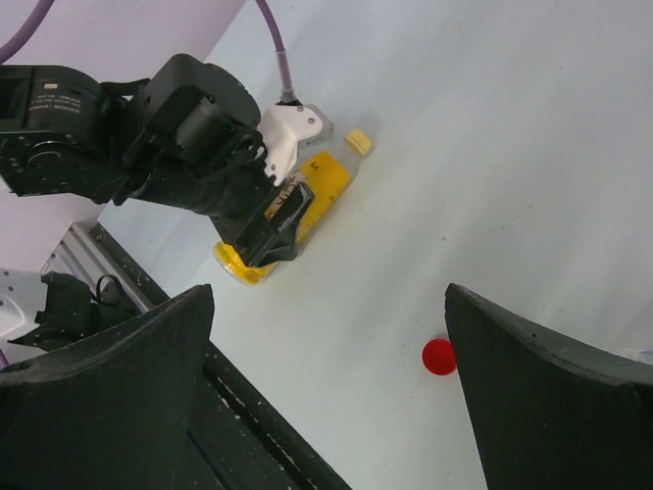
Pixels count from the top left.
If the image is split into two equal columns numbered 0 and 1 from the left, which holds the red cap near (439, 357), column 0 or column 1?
Column 1
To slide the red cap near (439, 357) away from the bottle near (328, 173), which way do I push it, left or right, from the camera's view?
Right
